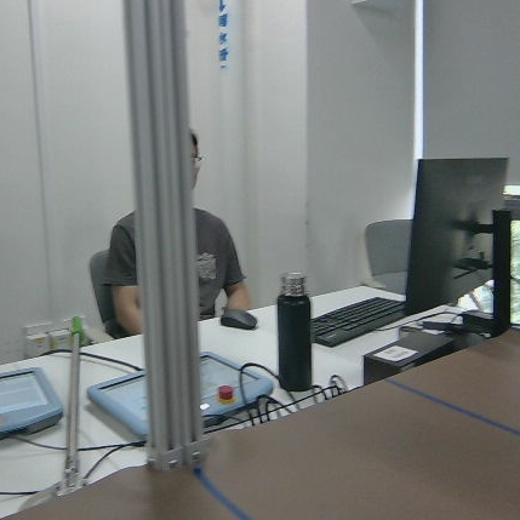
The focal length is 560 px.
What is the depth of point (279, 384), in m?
1.098
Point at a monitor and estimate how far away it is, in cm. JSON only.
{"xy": [460, 192], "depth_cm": 113.2}
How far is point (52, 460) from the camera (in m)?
0.785
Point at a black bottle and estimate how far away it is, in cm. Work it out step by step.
Position in the image: (295, 337)
Edge pixels: (292, 273), (296, 390)
Size in the image = sqrt((296 - 292)**2 + (390 - 273)**2) = 117 px
True size ~ 22.6 cm
Distance from the camera = focal length * true size / size in the image = 560 * 22.6 / 117 = 108.2 cm
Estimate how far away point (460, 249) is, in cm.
116.8
